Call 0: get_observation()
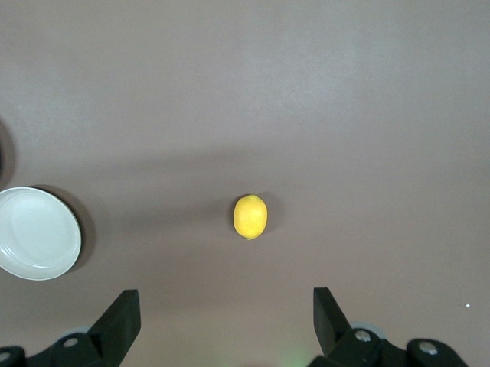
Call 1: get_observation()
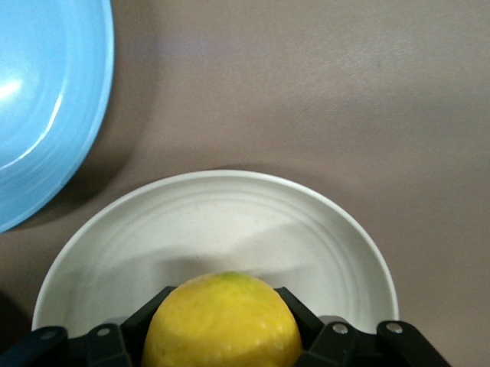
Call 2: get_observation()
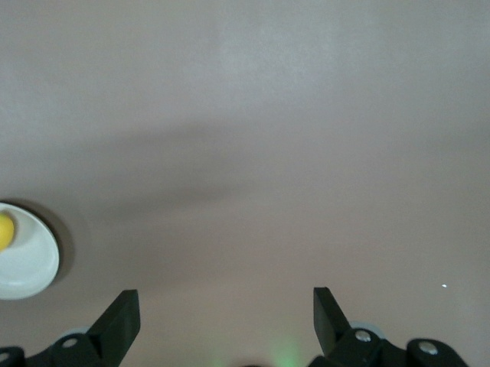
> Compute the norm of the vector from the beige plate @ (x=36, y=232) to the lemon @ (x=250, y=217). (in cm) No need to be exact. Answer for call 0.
approx. 45 cm
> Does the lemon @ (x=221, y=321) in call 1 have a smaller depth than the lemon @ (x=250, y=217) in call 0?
yes
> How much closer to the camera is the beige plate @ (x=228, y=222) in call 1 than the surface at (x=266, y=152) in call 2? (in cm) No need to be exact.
39 cm
